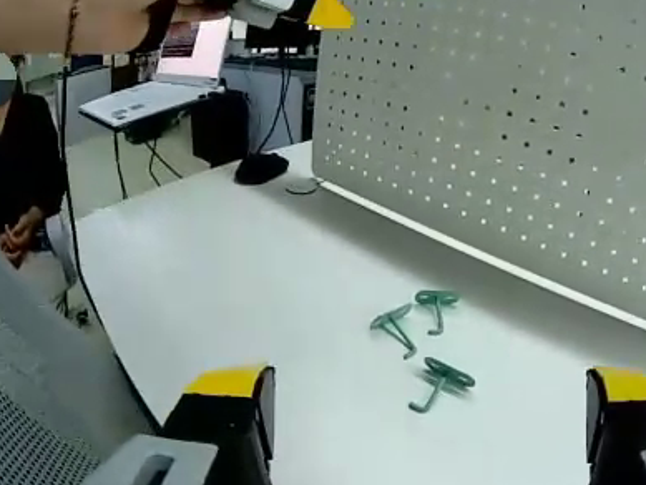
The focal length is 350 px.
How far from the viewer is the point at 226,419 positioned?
0.084 metres

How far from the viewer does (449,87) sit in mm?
340

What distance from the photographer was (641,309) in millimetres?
259

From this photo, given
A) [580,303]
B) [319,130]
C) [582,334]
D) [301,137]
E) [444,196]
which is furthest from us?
[301,137]

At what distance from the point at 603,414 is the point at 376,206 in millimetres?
450

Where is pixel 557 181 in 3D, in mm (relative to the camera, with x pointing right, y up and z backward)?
(231, 59, -290)

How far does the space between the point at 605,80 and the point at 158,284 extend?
490mm

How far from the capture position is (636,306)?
263mm

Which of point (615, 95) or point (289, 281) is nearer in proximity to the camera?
point (615, 95)

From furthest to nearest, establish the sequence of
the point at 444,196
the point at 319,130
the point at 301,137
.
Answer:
1. the point at 301,137
2. the point at 319,130
3. the point at 444,196

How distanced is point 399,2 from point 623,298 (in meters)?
0.433

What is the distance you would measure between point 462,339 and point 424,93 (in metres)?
0.272

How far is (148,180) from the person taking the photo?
239.5cm

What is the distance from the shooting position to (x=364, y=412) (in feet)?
0.780

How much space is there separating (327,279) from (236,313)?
4.06 inches

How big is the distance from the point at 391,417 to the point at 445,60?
0.353 m

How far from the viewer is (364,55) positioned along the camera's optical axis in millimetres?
406

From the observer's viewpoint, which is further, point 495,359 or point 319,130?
point 319,130

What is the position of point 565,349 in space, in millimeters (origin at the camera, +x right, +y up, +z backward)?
(219, -110, -263)

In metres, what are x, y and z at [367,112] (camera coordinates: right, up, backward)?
(0.054, 0.171, -0.437)

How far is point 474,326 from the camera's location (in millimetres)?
304

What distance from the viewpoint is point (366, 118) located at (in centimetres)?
44.3
